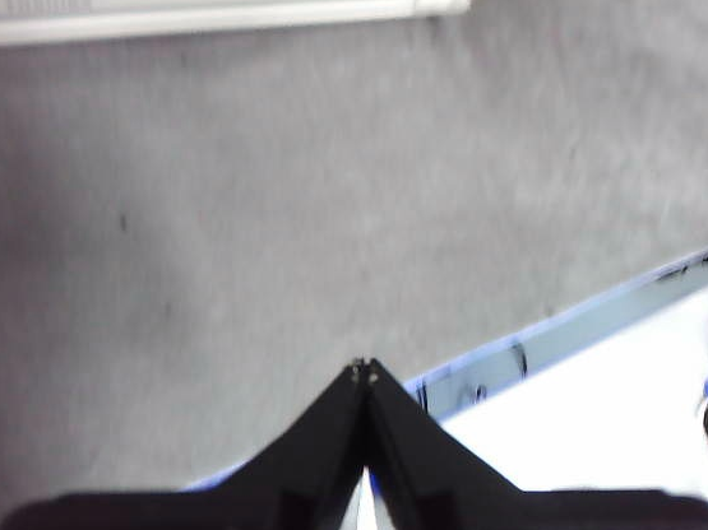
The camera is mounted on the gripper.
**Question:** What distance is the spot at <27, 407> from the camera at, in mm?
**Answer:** 292 millimeters

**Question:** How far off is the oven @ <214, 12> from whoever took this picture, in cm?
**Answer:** 35.8 centimeters

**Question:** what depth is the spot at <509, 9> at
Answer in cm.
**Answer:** 54.5 centimeters

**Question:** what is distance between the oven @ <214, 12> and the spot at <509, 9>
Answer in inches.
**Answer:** 12.2 inches

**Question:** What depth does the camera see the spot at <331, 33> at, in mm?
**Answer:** 443 millimeters

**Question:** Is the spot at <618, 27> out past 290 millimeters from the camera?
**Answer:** yes

